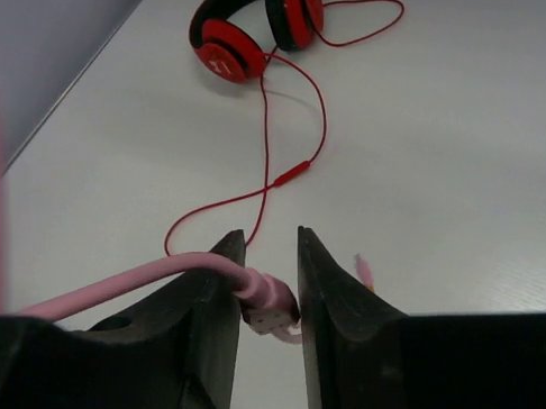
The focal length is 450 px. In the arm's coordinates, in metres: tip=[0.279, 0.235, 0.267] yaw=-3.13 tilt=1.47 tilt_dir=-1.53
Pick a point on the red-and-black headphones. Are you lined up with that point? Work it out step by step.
Red-and-black headphones: pixel (225, 48)
Spot straight below the gripper: (385, 373)
Gap right in the picture ≈ -0.118 m
Gap up in the picture ≈ 0.325 m
Picture right, in the arm's axes = (cos(yaw), sin(yaw)) = (cos(-3.13), sin(-3.13)) = (-1.000, -0.012)
Picture up, in the arm's axes = (-sin(yaw), cos(yaw)) = (0.012, -1.000)
Move = gap right * picture right + gap up * picture up = -0.118 * (-1.000, -0.012) + 0.325 * (0.012, -1.000) = (0.122, -0.324) m
Target = tip + move = (0.279, 0.235) + (0.122, -0.324) = (0.401, -0.089) m
Length of the move = sqrt(0.122^2 + (-0.324)^2) = 0.346 m
Lined up (within 0.02 m)? 0.346 >= 0.02, so no
